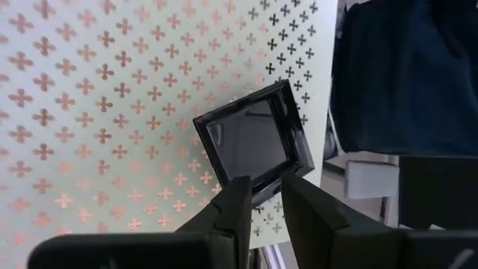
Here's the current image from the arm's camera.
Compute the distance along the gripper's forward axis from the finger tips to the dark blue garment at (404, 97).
335 millimetres
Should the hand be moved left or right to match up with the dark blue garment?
right
